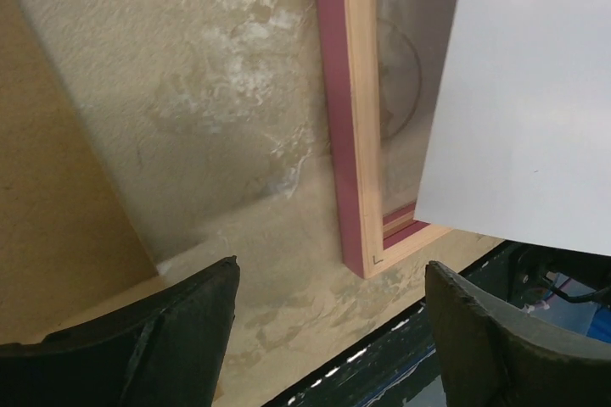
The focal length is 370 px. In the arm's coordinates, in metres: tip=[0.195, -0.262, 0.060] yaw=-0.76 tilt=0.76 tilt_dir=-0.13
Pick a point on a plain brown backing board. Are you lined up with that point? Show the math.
Plain brown backing board: at (67, 258)
Going straight down, the gripper lands at: (278, 224)
Gap right in the picture ≈ -0.083 m
Gap up in the picture ≈ 0.013 m (measured parallel to the ground, though from here the point appears below the landing spot)
Picture right, in the arm's axes = (cos(yaw), sin(yaw)) = (cos(-0.76), sin(-0.76)) = (0.725, -0.689)
Picture up, in the arm's axes = (-sin(yaw), cos(yaw)) = (0.689, 0.725)
Move = gap right × picture right + gap up × picture up = -0.083 × (0.725, -0.689) + 0.013 × (0.689, 0.725) = (-0.051, 0.067) m
Goal = tip + move = (0.195, -0.262) + (-0.051, 0.067) = (0.144, -0.195) m
Length of the move = √((-0.051)² + 0.067²) = 0.084 m
Lined up (within 0.02 m)? 0.084 ≥ 0.02, so no
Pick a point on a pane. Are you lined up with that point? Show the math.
Pane: at (414, 20)
Going straight down, the gripper lands at: (278, 224)
Gap right in the picture ≈ 0.083 m
Gap up in the picture ≈ 0.094 m
Picture right, in the arm's axes = (cos(yaw), sin(yaw)) = (cos(-0.76), sin(-0.76)) = (0.725, -0.689)
Picture up, in the arm's axes = (-sin(yaw), cos(yaw)) = (0.689, 0.725)
Move = gap right × picture right + gap up × picture up = 0.083 × (0.725, -0.689) + 0.094 × (0.689, 0.725) = (0.125, 0.011) m
Goal = tip + move = (0.195, -0.262) + (0.125, 0.011) = (0.320, -0.251) m
Length of the move = √(0.125² + 0.011²) = 0.125 m
Lined up (within 0.02 m)? 0.125 ≥ 0.02, so no
